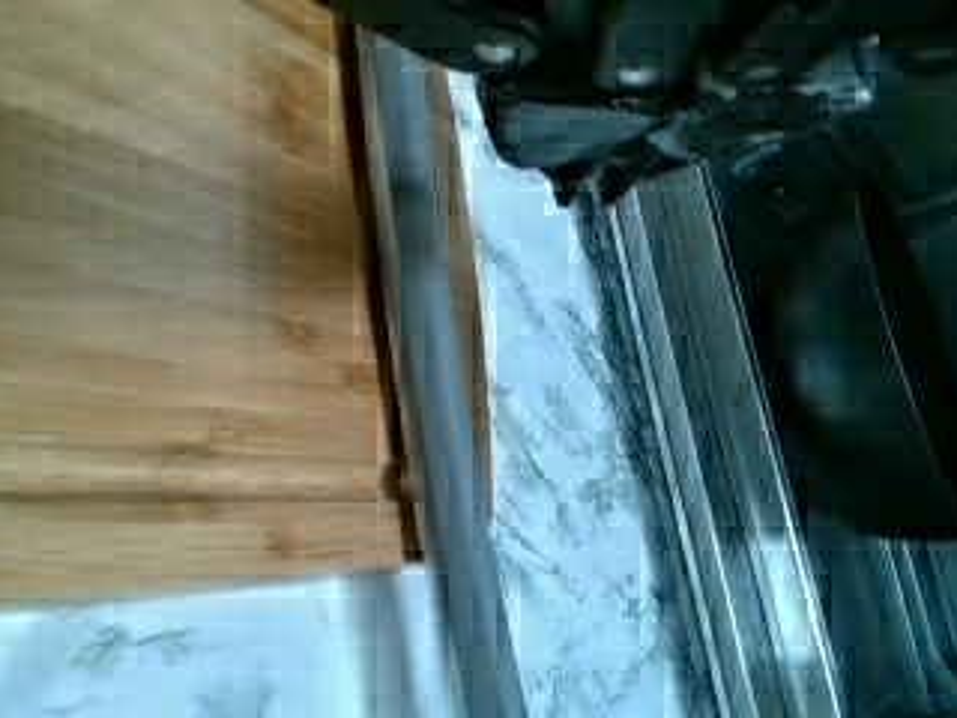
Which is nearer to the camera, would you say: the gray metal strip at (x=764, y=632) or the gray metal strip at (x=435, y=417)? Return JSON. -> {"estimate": "gray metal strip at (x=435, y=417)"}
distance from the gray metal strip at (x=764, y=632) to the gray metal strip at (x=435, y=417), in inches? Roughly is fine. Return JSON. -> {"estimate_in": 8}
